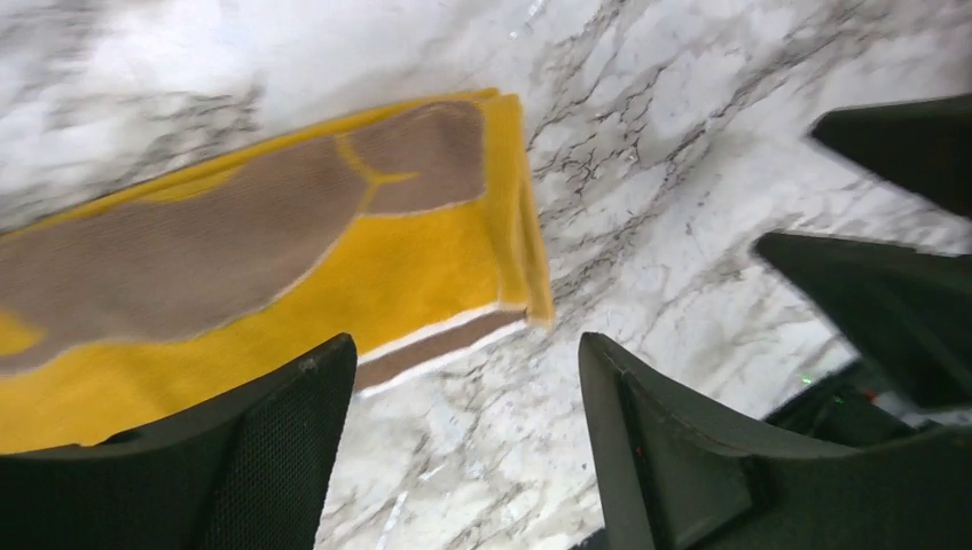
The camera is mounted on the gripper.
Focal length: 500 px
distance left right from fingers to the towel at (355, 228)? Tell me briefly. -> Estimate: 5.0 centimetres to the left.
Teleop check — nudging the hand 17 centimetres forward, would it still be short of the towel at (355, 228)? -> no
